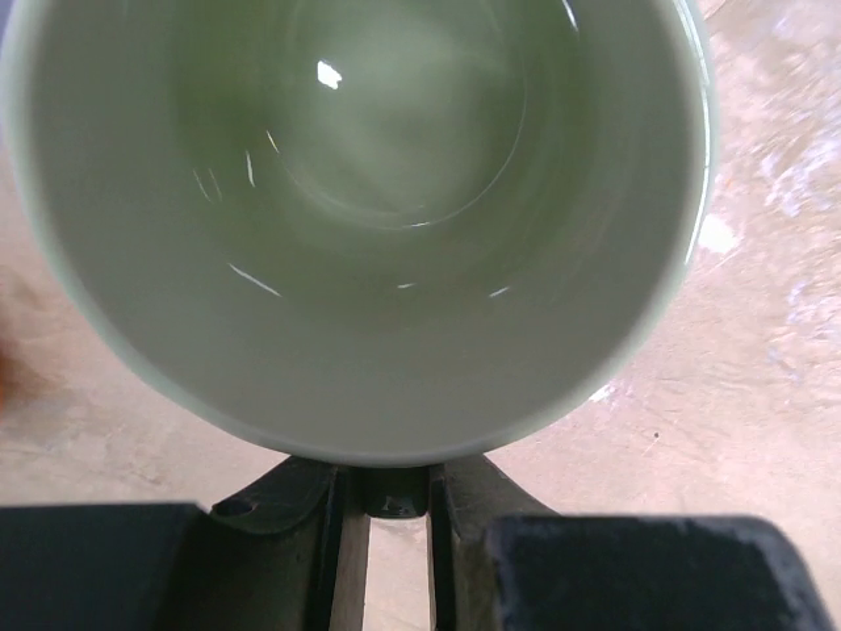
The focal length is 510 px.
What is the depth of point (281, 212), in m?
0.12
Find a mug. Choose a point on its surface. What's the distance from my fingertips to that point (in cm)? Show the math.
Where the fingertips would meet: pixel (400, 404), depth ≈ 14.8 cm
Mug: pixel (377, 230), depth ≈ 13.9 cm
Forward = object depth - fingertip depth = 13.9 - 14.8 = -0.9 cm
Right of the fingertips ≈ -0.6 cm
Down from the fingertips ≈ -4.8 cm
Total distance = sqrt(forward^2 + right^2 + down^2) = sqrt((-0.9)^2 + (-0.6)^2 + (-4.8)^2) = 4.9 cm
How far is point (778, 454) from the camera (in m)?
0.24
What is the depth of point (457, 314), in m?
0.10
